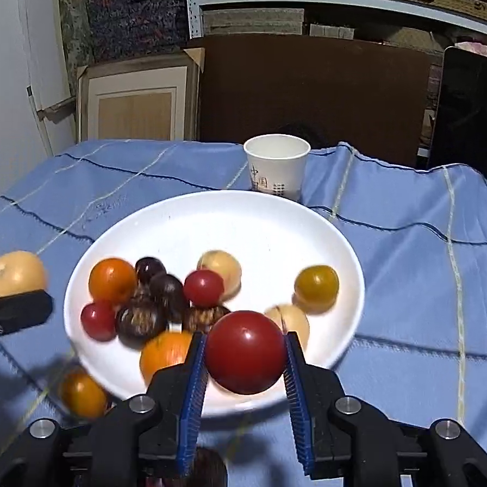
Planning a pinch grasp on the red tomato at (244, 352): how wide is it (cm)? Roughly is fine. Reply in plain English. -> Measured across, the red tomato at (244, 352) comes to 3cm.
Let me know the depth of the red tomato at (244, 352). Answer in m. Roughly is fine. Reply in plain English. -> In this image, the depth of the red tomato at (244, 352) is roughly 0.10m.
